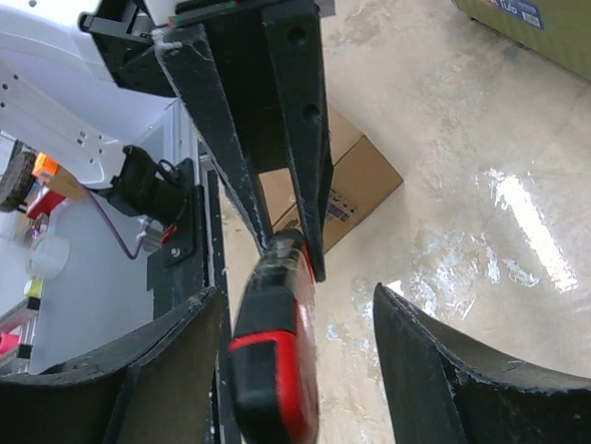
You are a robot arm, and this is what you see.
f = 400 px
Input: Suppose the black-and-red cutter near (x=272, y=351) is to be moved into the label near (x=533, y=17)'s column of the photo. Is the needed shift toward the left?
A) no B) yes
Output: A) no
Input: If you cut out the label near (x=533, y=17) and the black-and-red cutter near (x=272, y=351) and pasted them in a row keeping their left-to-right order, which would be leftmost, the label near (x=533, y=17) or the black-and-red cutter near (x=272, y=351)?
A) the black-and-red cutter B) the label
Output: A) the black-and-red cutter
